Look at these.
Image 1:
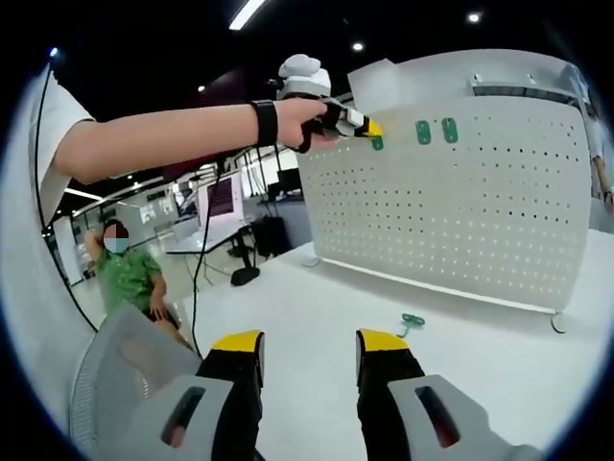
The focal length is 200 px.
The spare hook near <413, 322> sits 290 mm from the camera.
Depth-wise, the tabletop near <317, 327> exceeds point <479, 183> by 109 mm.
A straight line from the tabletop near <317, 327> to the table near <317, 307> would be 62 mm long.
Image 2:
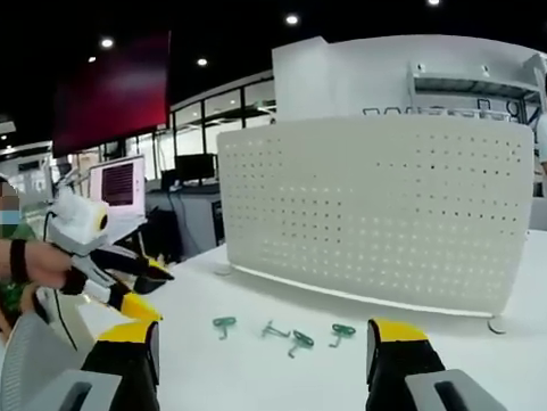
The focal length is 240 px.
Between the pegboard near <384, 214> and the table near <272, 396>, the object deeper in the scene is the pegboard.
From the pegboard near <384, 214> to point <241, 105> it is 4077 mm.
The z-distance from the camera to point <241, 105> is 3990 mm.
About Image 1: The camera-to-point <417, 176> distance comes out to 325 mm.
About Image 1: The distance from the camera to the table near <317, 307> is 408 mm.
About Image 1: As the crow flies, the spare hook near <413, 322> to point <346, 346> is 119 mm.
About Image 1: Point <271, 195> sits 2949 mm from the camera.
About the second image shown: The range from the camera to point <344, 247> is 469 mm.
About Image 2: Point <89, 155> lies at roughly 3923 mm from the camera.
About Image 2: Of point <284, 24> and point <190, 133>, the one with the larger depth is point <190, 133>.
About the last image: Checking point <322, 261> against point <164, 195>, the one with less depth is point <322, 261>.
